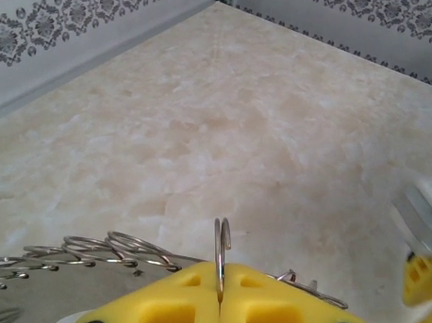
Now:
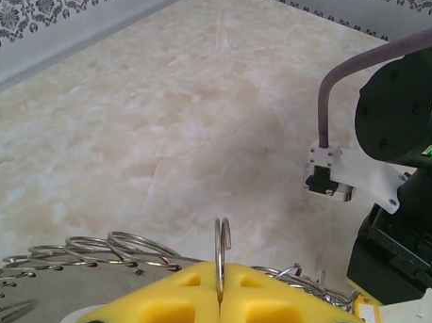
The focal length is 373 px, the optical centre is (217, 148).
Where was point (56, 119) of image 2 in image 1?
[57, 150]
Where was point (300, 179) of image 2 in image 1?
[315, 215]
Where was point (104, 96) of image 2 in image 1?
[107, 125]
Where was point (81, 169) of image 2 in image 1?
[86, 206]
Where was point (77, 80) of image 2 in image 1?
[78, 107]
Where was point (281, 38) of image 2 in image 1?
[285, 63]
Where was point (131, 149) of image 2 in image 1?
[138, 184]
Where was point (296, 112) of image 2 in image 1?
[306, 143]
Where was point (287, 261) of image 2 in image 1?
hidden
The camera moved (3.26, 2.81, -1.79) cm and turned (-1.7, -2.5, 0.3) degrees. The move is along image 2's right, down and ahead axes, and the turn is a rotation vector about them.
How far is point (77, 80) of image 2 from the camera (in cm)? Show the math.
In image 1: (78, 107)
Lens distortion: small
With the camera's turn undone = (78, 107) rotated by (1.7, 2.5, -0.3) degrees = (96, 97)
Shift in x = 96 − 77 = 19 px
Pixels from centre = 96 − 217 = -121 px
Depth = (focal length × move right − pixels from centre × move ahead) / shift = (373 × 3.26 − (-121) × (-1.79)) / 19 = (1215.98 − 216.59) / 19 = 999.39 / 19 = 52.6 cm
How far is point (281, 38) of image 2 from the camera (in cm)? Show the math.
In image 1: (285, 63)
Lens distortion: small
With the camera's turn undone = (285, 63) rotated by (1.7, 2.5, -0.3) degrees = (302, 50)
Shift in x = 302 − 281 = 21 px
Pixels from centre = 302 − 217 = 85 px
Depth = (focal length × move right − pixels from centre × move ahead) / shift = (373 × 3.26 − 85 × (-1.79)) / 21 = (1215.98 − (-152.15)) / 21 = 1368.13 / 21 = 65.1 cm
